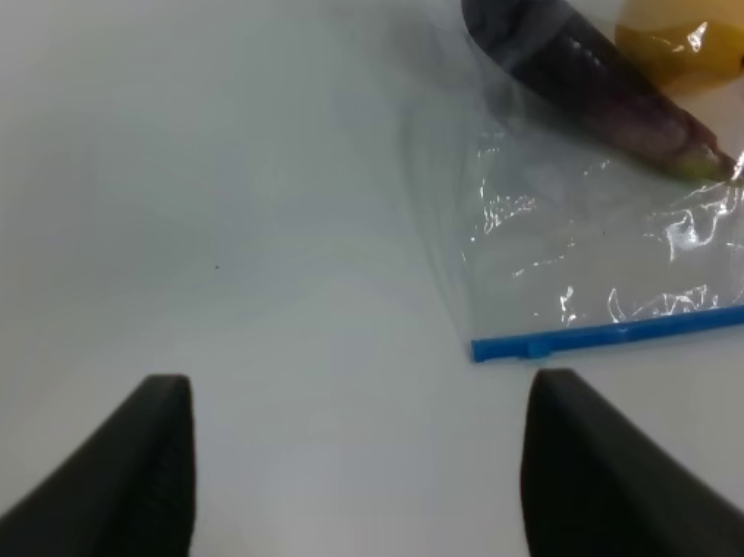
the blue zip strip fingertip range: 234 mm
